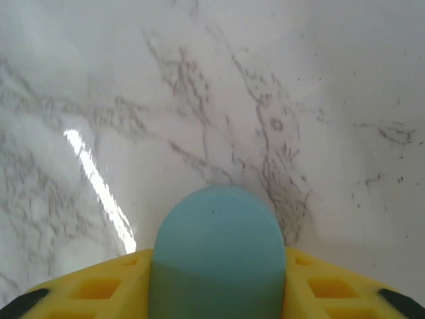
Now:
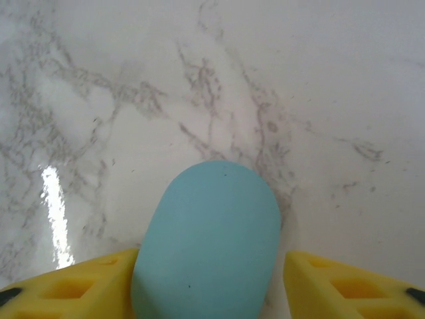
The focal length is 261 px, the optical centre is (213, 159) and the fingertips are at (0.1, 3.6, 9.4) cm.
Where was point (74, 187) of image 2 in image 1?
[81, 231]
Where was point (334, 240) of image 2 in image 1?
[355, 242]
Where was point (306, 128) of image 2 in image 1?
[318, 118]
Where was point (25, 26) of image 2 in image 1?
out of view
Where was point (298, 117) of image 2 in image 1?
[307, 105]
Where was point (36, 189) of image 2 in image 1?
[46, 237]
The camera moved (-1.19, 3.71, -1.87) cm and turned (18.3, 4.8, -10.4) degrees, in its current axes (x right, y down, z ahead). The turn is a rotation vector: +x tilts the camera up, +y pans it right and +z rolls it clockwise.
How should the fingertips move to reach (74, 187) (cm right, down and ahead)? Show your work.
In image 1: (81, 231)
Lens distortion: small
Corrected for the turn = (81, 231) rotated by (-18.3, -4.8, 10.4) degrees = (8, 305)
Disparity in y = 305 - 187 = 118 px
Pixels from centre = 305 - 159 = 146 px
Depth = (focal length · move down - pixels from centre · move ahead) / disparity = (261 · 3.71 - 146 · (-1.87)) / 118 = (968.31 - (-273.02)) / 118 = 1241.33 / 118 = 10.5 cm
Right of the camera = (x - centre x) · depth / focal length = (74 - 213) · 10.5 / 261 = -5.6 cm
Down from the camera = (y - centre y) · depth / focal length = (187 - 159) · 10.5 / 261 = 1.1 cm
Offset = (right, down, depth) - fingertips = (-5.6, 1.1, 10.5) - (0.1, 3.6, 9.4) = (-5.7, -2.5, 1.1) cm
Between the fingers? no
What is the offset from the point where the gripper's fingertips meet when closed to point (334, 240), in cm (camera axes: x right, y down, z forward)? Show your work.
In image 1: (355, 242)
Lens distortion: small
Corrected for the turn = (355, 242) rotated by (-18.3, -4.8, 10.4) degrees = (324, 370)
Disparity in y = 370 - 240 = 130 px
Pixels from centre = 370 - 159 = 211 px
Depth = (focal length · move down - pixels from centre · move ahead) / disparity = (261 · 3.71 - 211 · (-1.87)) / 130 = (968.31 - (-394.57)) / 130 = 1362.88 / 130 = 10.5 cm
Right of the camera = (x - centre x) · depth / focal length = (334 - 213) · 10.5 / 261 = 4.9 cm
Down from the camera = (y - centre y) · depth / focal length = (240 - 159) · 10.5 / 261 = 3.3 cm
Offset = (right, down, depth) - fingertips = (4.9, 3.3, 10.5) - (0.1, 3.6, 9.4) = (4.8, -0.3, 1.1) cm
Between the fingers? maybe
